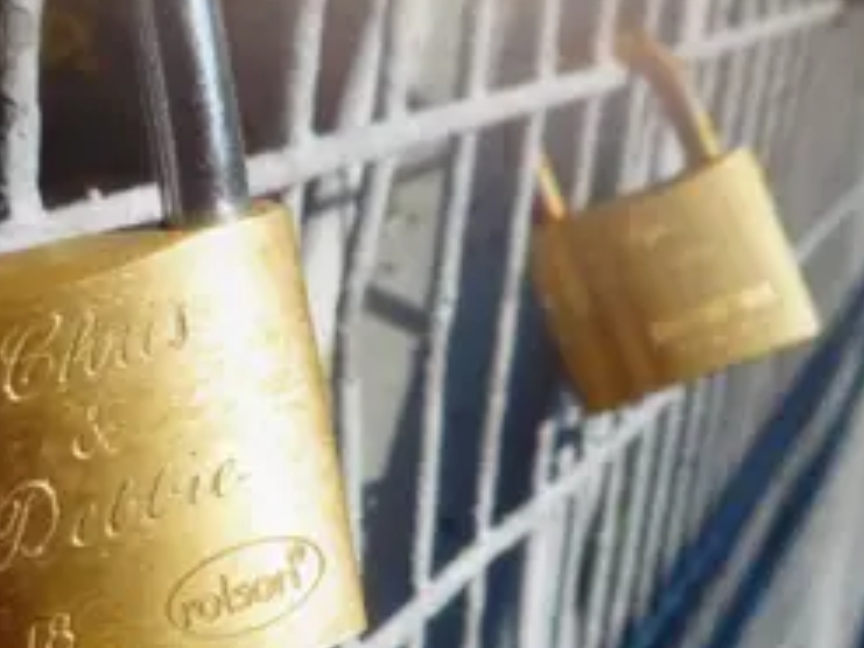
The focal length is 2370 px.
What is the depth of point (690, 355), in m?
0.377
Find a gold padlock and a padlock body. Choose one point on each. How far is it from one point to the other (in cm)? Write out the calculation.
Gold padlock: pixel (669, 264), depth ≈ 37.5 cm
Padlock body: pixel (68, 488), depth ≈ 21.5 cm
Difference across the image ≈ 8.7 cm
Depth difference = 37.5 − 21.5 = 16.0 cm
Distance = √(difference across the image² + depth difference²) = √(8.7² + 16.0²) = 18.2 cm
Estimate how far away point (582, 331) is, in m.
0.393
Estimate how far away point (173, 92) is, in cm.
22.3
